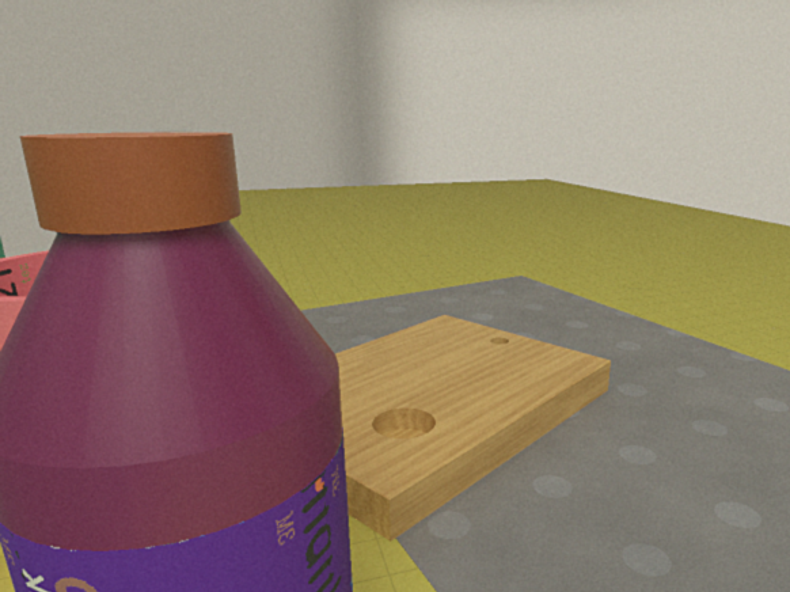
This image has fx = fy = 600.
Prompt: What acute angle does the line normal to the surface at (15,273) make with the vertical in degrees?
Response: 90 degrees

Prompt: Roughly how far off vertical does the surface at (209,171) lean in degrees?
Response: 0 degrees

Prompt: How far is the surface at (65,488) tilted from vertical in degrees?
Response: 0 degrees

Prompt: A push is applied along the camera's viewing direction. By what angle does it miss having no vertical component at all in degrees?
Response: 16 degrees

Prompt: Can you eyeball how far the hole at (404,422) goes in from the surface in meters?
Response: 0.010 metres

